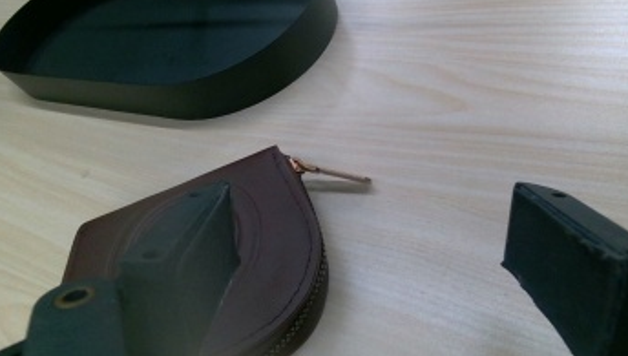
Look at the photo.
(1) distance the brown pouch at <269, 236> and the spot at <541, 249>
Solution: 94 mm
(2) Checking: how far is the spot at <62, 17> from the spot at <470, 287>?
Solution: 425 mm
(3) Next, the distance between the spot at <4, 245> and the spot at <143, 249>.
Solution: 216 mm
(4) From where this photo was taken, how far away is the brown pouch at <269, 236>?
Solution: 150 mm
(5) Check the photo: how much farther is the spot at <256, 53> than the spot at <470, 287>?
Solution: 72 mm
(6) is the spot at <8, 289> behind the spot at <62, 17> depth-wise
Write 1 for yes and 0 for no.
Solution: 0
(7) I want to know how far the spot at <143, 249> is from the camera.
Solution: 72 mm
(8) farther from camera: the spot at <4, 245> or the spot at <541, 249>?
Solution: the spot at <4, 245>
